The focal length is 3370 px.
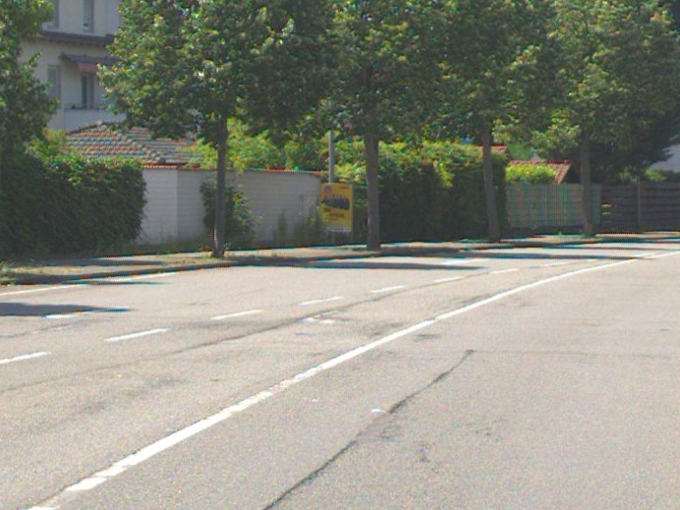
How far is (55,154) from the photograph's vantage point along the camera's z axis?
6795cm

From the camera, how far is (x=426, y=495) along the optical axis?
17.2 meters

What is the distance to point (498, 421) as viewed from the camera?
22787 mm

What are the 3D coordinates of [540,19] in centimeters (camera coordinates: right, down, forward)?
(475, -555, 7969)

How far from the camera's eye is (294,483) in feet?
58.2

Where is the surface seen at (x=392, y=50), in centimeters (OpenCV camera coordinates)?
(122, -470, 7795)

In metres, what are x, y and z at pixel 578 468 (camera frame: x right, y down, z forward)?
(1.34, 1.20, 19.01)

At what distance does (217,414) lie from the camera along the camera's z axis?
22.8 m

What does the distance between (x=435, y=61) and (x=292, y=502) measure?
2409 inches

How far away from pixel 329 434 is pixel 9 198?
3626cm

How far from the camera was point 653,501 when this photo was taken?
1699cm

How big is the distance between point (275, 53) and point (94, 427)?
4537 centimetres

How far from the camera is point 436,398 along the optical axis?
25.0 m

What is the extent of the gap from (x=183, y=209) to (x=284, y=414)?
173 ft

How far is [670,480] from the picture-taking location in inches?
723

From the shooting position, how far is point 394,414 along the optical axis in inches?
910
